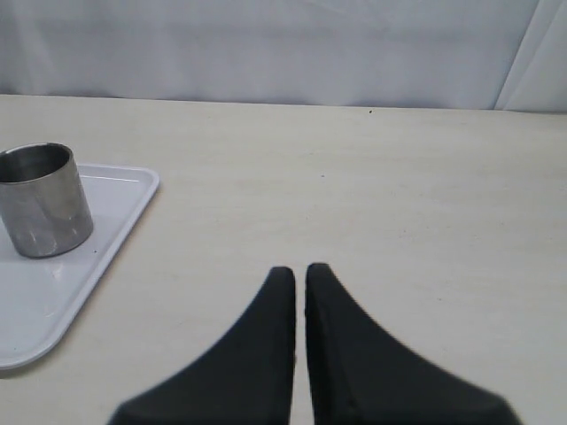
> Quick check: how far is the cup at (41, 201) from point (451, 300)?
352 mm
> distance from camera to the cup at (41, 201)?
369 mm
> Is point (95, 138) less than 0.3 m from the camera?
no
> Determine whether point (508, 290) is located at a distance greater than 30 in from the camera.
no
